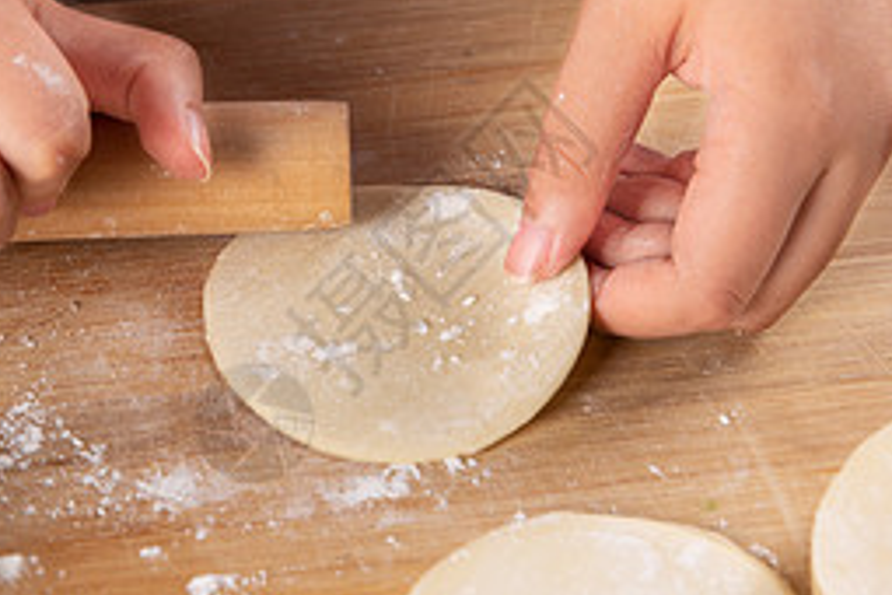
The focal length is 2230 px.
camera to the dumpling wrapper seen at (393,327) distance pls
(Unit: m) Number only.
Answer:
0.503
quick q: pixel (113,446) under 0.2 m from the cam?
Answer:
Nope.
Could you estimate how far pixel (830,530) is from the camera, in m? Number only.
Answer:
0.455
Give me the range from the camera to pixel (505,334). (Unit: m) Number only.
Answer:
0.499
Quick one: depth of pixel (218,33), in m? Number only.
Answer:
0.578
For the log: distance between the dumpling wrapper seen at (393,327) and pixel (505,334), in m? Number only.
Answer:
0.025
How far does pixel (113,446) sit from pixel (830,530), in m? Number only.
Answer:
0.155
